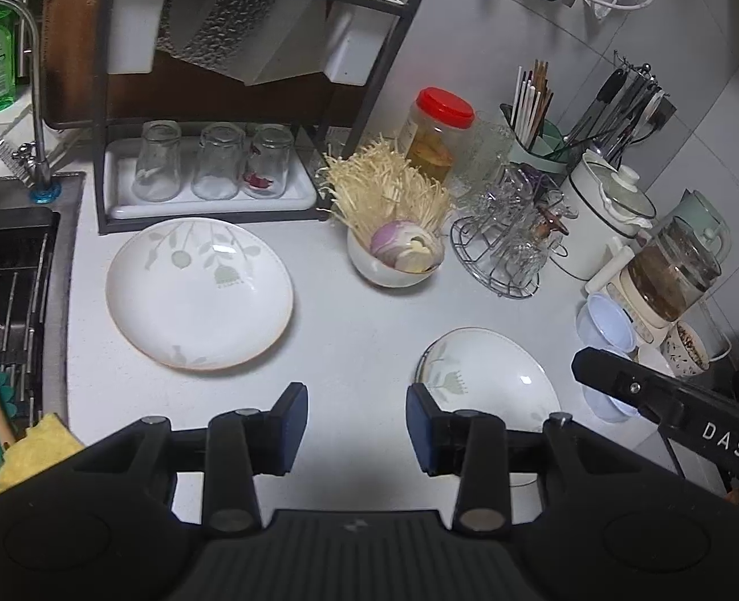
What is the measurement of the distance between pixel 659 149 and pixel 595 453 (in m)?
1.307

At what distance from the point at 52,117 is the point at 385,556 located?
53.7 centimetres

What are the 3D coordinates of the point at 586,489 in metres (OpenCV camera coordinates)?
(0.039, 0.034, 0.064)

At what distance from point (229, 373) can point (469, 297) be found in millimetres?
343

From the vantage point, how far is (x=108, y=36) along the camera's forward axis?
10.06 inches

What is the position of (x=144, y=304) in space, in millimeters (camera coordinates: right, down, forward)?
(-221, 4, 382)

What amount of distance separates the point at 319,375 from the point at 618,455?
1.165 ft

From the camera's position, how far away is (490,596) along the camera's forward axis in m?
0.044

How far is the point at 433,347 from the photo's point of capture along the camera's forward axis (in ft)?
1.452

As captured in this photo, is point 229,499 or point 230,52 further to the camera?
point 230,52

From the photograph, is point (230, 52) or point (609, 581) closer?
point (609, 581)

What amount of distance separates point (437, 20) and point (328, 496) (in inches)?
24.31

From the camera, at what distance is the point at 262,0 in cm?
29.9

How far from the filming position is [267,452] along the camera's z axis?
10.2 centimetres

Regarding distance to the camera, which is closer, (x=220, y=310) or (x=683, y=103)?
(x=220, y=310)

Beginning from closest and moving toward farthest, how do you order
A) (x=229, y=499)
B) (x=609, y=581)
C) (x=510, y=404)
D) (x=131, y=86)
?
1. (x=609, y=581)
2. (x=229, y=499)
3. (x=131, y=86)
4. (x=510, y=404)

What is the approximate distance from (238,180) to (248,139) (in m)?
0.054

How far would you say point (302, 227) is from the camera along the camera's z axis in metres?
0.539

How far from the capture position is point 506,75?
64.3cm

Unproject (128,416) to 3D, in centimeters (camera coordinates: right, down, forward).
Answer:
(-20.4, 10.0, 31.4)

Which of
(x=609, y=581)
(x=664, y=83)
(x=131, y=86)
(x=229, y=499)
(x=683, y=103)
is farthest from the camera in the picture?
(x=683, y=103)

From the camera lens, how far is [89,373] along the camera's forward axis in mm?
319

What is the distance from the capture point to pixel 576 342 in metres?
0.621
